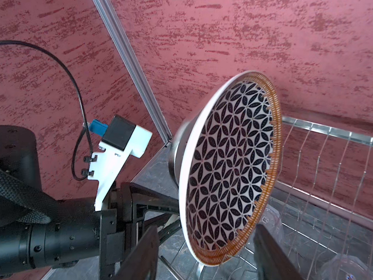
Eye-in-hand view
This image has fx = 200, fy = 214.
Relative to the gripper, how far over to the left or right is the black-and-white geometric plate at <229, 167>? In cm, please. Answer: right 3.7 cm
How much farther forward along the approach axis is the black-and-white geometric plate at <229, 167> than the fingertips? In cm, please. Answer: 14.5 cm
